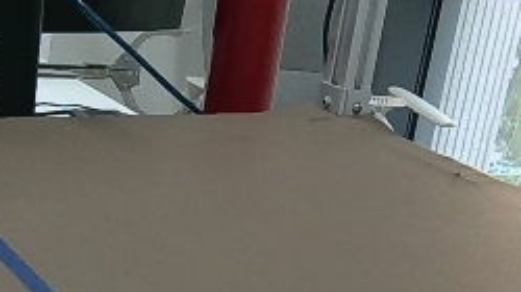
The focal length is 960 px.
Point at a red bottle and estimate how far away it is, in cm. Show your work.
Location: (249, 13)
Endpoints: (212, 30), (282, 41)
Apparent size = sqrt((282 - 212)^2 + (41 - 30)^2) = 71 px
Physical size ≈ 6.2 cm
Depth = focal length * physical size / apparent size = 960 * 6.2 / 71 = 83.8 cm
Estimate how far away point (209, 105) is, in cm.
86.5
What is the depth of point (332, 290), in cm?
45.9
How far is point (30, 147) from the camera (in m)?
0.609
